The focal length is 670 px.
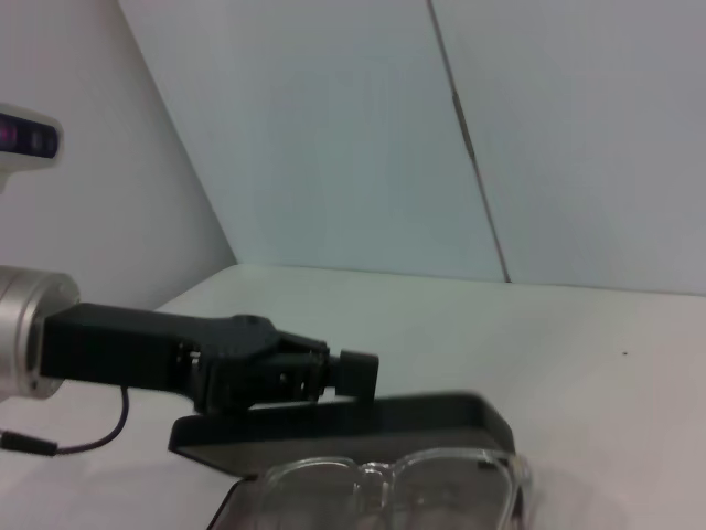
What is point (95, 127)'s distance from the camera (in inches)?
27.44

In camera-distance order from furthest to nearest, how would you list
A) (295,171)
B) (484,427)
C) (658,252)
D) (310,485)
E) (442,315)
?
(295,171)
(442,315)
(658,252)
(310,485)
(484,427)

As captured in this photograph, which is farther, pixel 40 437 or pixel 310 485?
pixel 40 437

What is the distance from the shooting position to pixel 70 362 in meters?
0.29

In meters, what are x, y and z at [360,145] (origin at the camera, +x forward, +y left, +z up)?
(0.558, 0.000, 0.102)

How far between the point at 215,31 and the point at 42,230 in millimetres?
264

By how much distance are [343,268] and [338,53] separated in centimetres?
22.7

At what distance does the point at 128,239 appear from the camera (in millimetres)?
731

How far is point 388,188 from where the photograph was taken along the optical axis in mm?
562

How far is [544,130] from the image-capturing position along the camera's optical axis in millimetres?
437

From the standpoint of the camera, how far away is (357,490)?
338 millimetres

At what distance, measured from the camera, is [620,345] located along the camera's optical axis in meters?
0.41

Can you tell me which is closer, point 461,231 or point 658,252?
point 658,252

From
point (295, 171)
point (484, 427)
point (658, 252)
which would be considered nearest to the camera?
point (484, 427)

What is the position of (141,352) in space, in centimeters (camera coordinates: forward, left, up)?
(29.1, 9.5, -3.7)

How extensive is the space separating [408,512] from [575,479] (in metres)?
0.08

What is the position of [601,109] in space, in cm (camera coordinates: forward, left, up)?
(40.5, -14.5, 9.4)

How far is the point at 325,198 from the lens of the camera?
2.053ft

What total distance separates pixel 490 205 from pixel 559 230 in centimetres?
5.6

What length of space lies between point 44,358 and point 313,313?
12.91 inches

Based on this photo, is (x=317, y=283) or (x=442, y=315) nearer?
(x=442, y=315)

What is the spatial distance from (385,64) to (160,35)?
286 millimetres

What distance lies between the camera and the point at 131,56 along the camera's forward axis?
715 millimetres
